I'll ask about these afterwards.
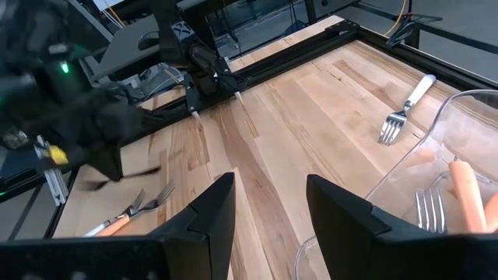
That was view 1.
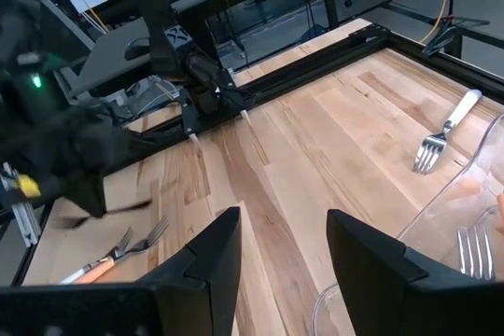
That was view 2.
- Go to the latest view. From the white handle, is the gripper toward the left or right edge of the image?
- left
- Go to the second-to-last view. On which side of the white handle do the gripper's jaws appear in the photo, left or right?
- left
